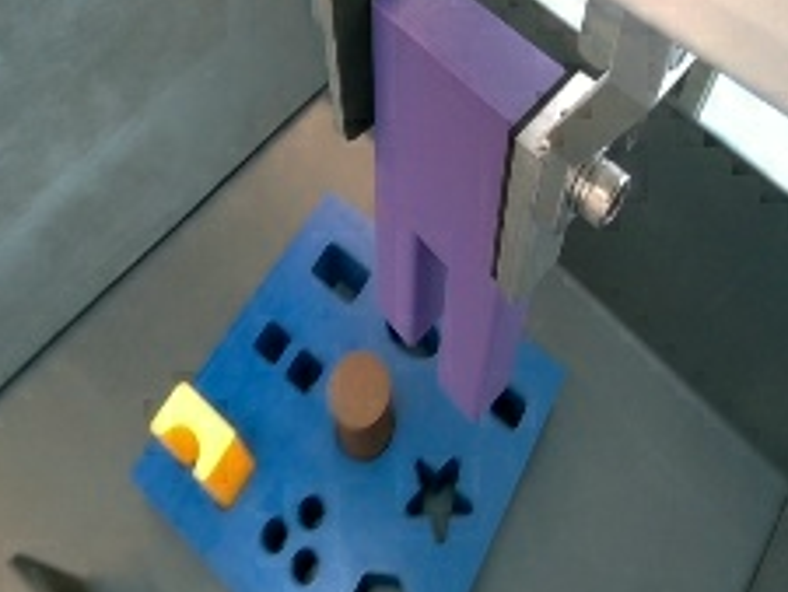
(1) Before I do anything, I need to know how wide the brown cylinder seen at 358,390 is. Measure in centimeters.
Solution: around 3.8 cm
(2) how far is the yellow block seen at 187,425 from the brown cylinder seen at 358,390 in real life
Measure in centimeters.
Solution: around 11.1 cm
